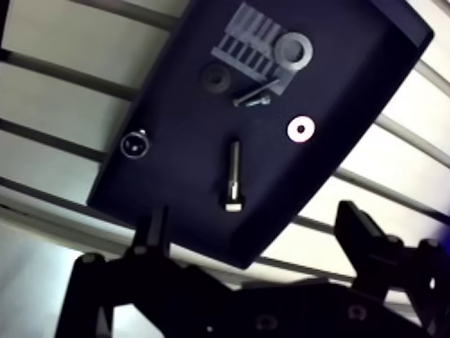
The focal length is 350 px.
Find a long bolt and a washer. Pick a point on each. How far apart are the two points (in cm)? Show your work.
Long bolt: at (234, 175), depth ≈ 22.0 cm
Washer: at (299, 130), depth ≈ 21.5 cm
Difference across the image ≈ 5.1 cm
Depth difference = 22.0 - 21.5 = 0.5 cm
Distance = √(difference across the image² + depth difference²) = √(5.1² + 0.5²) = 5.1 cm
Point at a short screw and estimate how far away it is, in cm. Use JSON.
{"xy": [264, 101], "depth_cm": 19.7}
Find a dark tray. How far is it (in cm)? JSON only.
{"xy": [173, 135], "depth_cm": 21.6}
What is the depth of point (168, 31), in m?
0.190
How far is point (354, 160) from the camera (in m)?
0.236
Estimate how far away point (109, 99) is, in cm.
21.0
